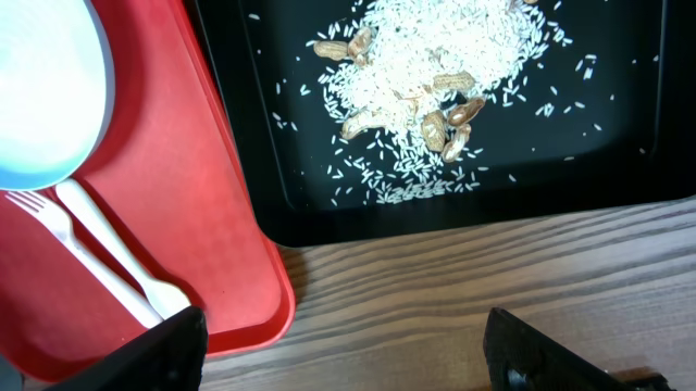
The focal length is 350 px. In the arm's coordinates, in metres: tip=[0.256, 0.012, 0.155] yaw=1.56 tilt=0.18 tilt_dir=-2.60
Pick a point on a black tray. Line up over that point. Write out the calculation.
Black tray: pixel (624, 30)
Going straight down, the gripper lands at: (367, 181)
Gap right in the image ≈ 0.149 m
Gap up in the image ≈ 0.096 m
Image right, in the arm's axes = (cos(yaw), sin(yaw)) = (cos(1.56), sin(1.56)) = (0.011, 1.000)
Image up, in the arm's axes = (-sin(yaw), cos(yaw)) = (-1.000, 0.011)
Move = gap right × image right + gap up × image up = 0.149 × (0.011, 1.000) + 0.096 × (-1.000, 0.011) = (-0.094, 0.150) m
Goal = tip + move = (0.256, 0.012) + (-0.094, 0.150) = (0.162, 0.162) m
Distance to move = √((-0.094)² + 0.150²) = 0.177 m
Lined up already (within 0.02 m)? 0.177 ≥ 0.02, so no
